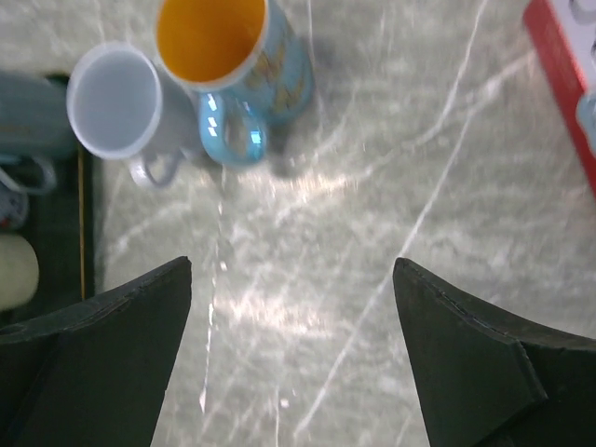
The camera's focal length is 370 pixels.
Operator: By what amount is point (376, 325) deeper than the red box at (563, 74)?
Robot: 6.2 cm.
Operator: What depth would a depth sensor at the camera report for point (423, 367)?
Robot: 11.2 cm.
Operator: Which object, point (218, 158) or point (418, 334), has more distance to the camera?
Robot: Point (218, 158).
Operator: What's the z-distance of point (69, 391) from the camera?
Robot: 7.3 cm.
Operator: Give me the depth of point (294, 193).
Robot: 33.9 cm.
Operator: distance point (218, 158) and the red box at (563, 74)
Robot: 25.5 cm.
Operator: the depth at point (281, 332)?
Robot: 34.5 cm.
